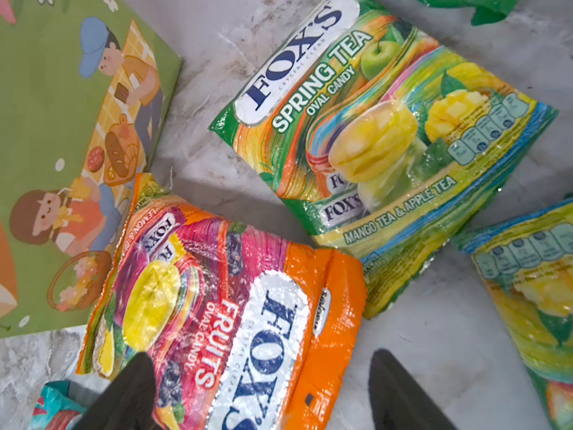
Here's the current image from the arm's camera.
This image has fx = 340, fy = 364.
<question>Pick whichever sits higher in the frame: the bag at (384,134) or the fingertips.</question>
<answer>The bag at (384,134)</answer>
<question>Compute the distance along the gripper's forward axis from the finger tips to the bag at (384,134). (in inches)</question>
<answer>Approx. 4.5 inches</answer>
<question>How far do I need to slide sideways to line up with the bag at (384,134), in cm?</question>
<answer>6.6 centimeters right</answer>
